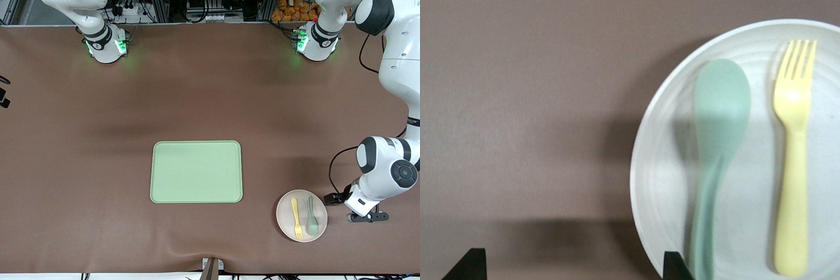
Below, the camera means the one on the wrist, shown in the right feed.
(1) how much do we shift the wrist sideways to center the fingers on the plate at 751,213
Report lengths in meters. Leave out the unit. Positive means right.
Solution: 0.122
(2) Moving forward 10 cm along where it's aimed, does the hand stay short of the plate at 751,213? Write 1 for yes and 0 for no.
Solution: 0
